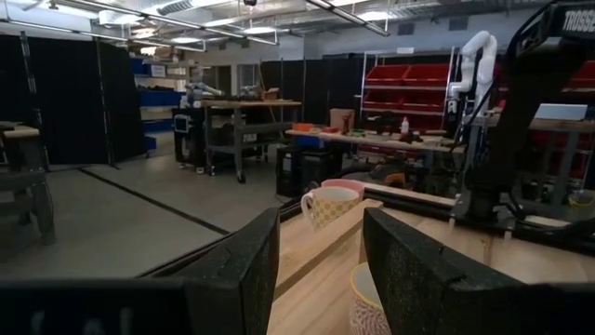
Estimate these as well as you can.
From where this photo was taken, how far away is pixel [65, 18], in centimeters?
488.1 cm

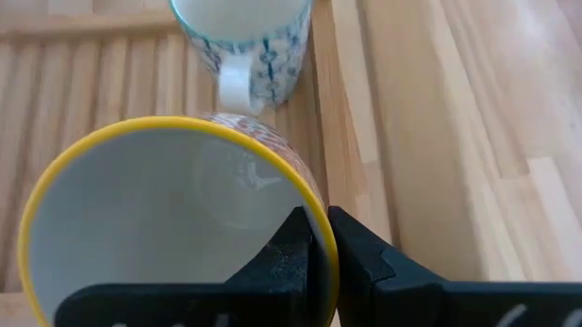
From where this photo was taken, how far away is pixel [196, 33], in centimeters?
18.0 cm

